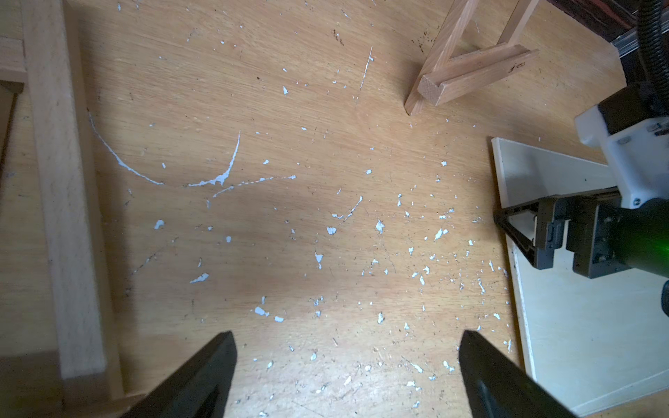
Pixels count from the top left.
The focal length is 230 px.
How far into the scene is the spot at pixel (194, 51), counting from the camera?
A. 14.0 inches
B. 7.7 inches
B
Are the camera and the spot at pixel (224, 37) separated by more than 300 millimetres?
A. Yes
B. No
B
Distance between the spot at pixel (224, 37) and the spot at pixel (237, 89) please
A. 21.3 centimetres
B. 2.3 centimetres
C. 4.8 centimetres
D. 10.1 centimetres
C
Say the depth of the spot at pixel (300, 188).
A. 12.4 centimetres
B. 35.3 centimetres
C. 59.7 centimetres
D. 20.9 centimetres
D
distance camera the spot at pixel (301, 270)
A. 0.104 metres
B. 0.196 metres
B
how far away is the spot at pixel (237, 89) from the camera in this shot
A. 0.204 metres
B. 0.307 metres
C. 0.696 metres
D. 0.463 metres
A
